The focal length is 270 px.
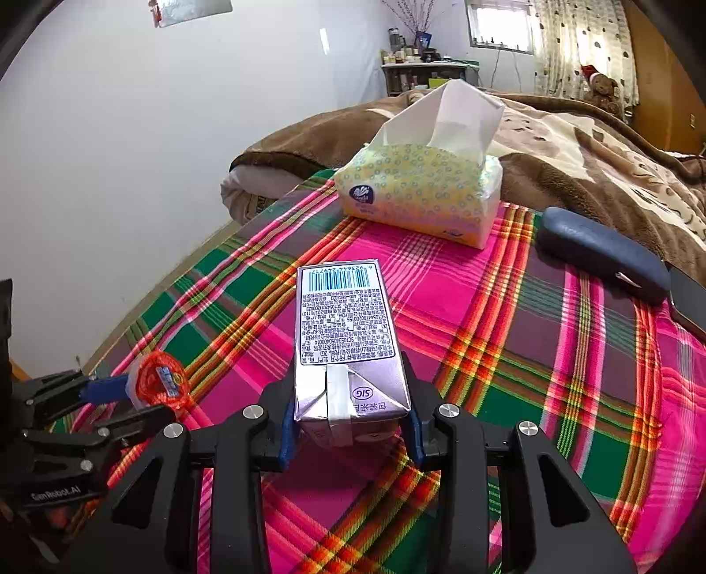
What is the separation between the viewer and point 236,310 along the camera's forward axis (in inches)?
7.81

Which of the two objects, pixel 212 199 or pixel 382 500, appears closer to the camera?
pixel 382 500

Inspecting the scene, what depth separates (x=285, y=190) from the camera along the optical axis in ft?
1.723

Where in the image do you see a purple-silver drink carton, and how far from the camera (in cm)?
(344, 327), 10.3 cm

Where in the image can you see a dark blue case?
[605,252]

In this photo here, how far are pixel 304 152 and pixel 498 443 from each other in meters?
0.533

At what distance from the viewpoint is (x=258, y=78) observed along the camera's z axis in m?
0.983

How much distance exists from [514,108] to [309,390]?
1.288 meters

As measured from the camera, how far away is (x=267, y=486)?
0.373 feet

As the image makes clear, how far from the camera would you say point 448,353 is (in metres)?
0.152

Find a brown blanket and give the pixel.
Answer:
[618, 177]

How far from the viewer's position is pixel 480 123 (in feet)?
0.567

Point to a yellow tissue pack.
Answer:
(419, 194)

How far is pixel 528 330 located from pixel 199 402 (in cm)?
22.0

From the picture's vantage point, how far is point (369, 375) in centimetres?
9.0

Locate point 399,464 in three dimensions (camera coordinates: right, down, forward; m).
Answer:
(0.026, 0.085, 0.114)

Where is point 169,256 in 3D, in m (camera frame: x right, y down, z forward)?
(-0.779, -0.162, 1.012)

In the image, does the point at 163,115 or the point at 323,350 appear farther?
the point at 163,115

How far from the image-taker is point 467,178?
0.190 meters

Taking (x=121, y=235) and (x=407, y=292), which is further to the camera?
(x=121, y=235)

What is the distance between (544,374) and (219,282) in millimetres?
260
